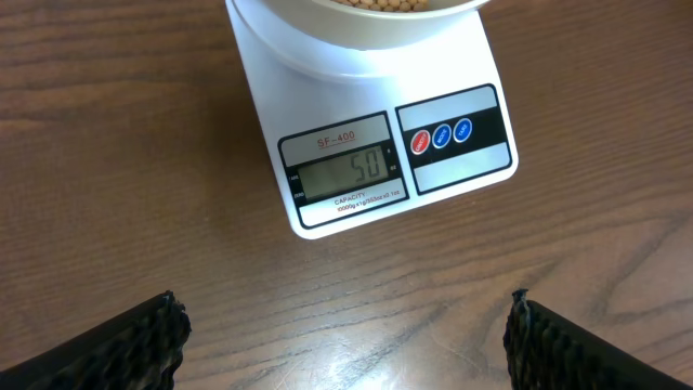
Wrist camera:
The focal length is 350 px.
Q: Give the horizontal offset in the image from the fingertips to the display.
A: Approximately 0.4 centimeters left.
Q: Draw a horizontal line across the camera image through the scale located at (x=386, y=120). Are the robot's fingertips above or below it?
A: The robot's fingertips appear below the scale located at (x=386, y=120) in the camera image.
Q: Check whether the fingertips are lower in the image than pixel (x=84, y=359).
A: No.
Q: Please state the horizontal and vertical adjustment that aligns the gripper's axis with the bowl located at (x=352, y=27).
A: Move 0.2 centimeters right and 7.1 centimeters up.
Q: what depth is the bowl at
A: 14.1 centimeters, roughly.
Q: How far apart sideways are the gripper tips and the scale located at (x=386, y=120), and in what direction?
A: It comes to 2.3 centimeters right.
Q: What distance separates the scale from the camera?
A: Looks like 21.0 centimeters.
